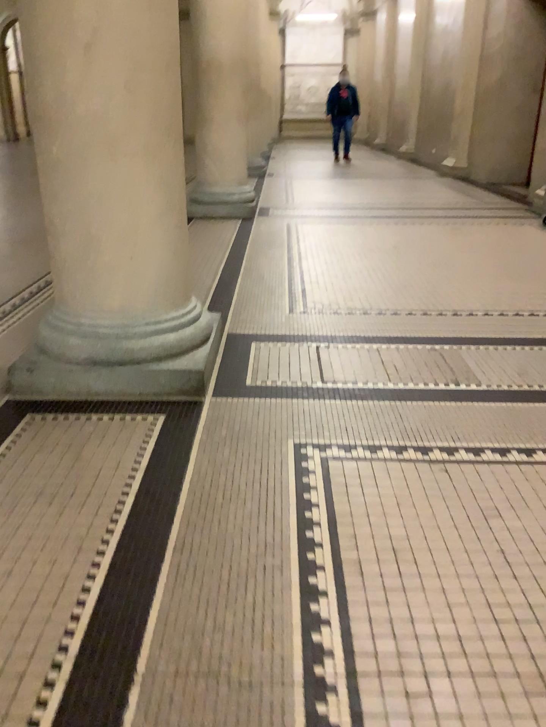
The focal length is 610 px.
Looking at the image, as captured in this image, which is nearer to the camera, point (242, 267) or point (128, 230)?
point (128, 230)

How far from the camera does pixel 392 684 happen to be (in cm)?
114

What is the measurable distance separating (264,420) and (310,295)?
1578 mm

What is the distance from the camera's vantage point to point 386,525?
5.13 feet

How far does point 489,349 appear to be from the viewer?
2.72m

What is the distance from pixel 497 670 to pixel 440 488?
2.00ft

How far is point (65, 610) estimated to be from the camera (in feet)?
4.21

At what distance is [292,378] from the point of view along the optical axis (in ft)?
7.91

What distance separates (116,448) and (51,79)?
1.21 meters

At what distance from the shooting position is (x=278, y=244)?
4.67m

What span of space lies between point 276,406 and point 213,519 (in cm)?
68

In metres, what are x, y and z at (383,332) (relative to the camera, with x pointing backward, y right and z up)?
(-2.95, 0.55, 0.11)

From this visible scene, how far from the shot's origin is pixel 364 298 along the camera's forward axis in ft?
11.5

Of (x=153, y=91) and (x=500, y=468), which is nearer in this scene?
(x=500, y=468)

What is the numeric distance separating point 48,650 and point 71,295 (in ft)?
4.51

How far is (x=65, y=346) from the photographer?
7.40ft

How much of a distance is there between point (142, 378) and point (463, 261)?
2950 millimetres

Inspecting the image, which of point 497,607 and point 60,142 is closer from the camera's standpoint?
point 497,607

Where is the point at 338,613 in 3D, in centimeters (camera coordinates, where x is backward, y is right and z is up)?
(-128, 14, -55)

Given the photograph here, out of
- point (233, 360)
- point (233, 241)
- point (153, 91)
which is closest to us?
point (153, 91)

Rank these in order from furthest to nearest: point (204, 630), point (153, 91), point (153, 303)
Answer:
point (153, 303) > point (153, 91) > point (204, 630)

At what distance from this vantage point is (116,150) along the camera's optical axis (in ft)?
6.67

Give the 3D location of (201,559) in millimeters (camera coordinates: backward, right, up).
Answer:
(-1429, -165, -482)
